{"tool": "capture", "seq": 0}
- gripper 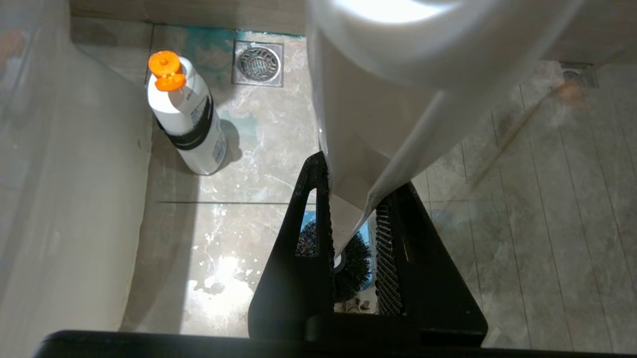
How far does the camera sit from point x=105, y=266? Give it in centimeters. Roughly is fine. About 42 cm.
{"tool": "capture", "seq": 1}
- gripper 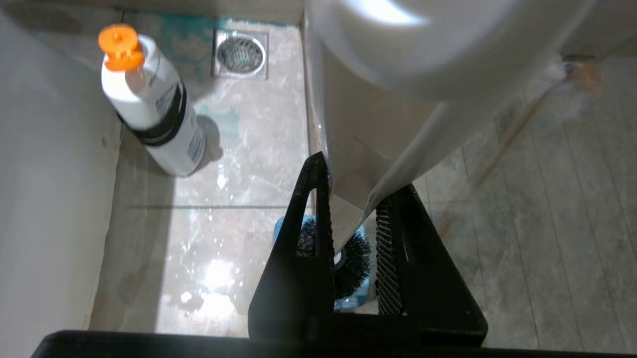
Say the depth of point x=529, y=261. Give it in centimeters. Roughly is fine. Roughly 55 cm from the viewpoint.
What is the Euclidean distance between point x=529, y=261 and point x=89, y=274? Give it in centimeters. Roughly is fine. Around 69 cm, point to point.
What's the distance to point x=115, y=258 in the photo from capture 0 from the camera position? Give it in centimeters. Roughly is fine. 45 cm or so.
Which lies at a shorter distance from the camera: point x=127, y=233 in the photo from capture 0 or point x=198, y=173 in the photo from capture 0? Should be point x=127, y=233 in the photo from capture 0.
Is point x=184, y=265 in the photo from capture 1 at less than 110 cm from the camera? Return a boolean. True
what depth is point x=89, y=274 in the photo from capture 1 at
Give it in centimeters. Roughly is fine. The camera is 42 cm from point x=89, y=274 in the photo from capture 1.
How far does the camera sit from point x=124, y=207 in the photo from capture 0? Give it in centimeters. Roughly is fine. 47 cm.
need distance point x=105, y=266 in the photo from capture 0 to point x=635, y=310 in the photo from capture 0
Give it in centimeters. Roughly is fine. Looks like 93 cm.
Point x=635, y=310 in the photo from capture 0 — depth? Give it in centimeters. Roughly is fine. Its depth is about 61 cm.
